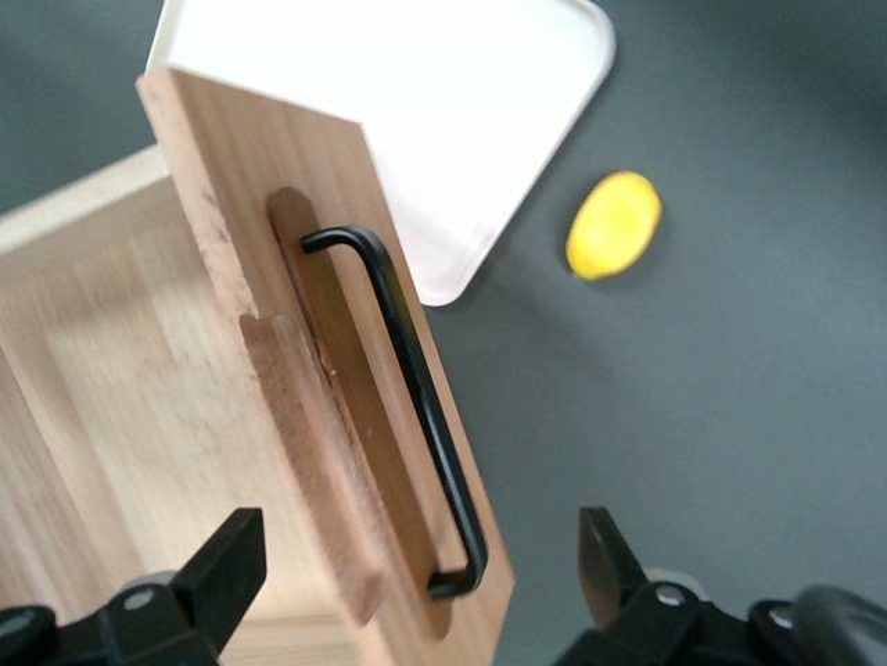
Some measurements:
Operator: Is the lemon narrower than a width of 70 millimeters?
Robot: Yes
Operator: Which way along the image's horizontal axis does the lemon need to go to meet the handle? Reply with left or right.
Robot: Left
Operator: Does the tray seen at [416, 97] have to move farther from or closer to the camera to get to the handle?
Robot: Closer
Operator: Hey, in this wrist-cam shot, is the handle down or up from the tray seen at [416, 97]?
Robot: Down
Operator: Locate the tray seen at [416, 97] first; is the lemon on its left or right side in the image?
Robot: Right
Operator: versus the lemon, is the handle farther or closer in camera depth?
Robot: Closer
